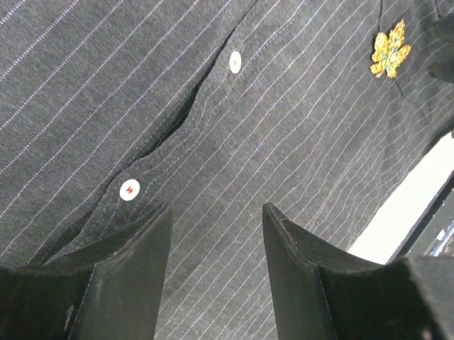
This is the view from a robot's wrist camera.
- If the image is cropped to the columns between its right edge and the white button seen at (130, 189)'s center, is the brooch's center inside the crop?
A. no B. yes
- B
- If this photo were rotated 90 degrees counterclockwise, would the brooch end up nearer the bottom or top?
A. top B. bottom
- A
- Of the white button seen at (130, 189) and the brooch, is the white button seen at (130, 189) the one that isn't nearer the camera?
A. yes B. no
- B
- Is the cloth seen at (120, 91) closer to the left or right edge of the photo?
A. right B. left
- B
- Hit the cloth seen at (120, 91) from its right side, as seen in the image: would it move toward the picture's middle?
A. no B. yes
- A
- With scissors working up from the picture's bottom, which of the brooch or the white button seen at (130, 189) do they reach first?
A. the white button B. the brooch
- A
